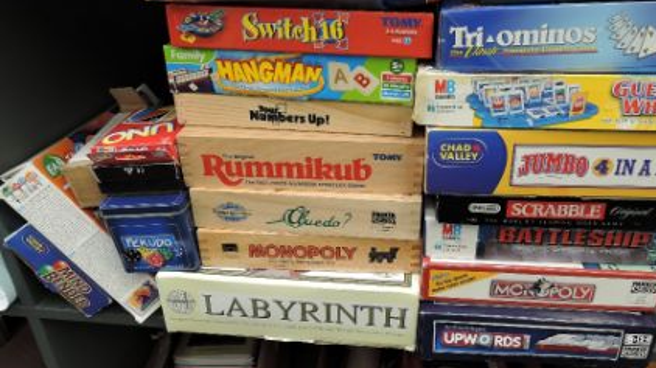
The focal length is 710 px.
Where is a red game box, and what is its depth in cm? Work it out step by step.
Pixel: (300, 30)
Edges: (167, 20), (431, 36)
Apparent span = √((431 - 167)² + (36 - 20)²) = 264 px
Actual span ≈ 27.5 cm
Distance from the camera = focal length × actual span / apparent span = 710 × 27.5 / 264 = 74.0 cm
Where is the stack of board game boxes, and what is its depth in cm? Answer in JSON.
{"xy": [299, 134], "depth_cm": 79.3}
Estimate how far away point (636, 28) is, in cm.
68.0
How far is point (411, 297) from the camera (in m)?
0.824
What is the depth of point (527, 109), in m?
0.715
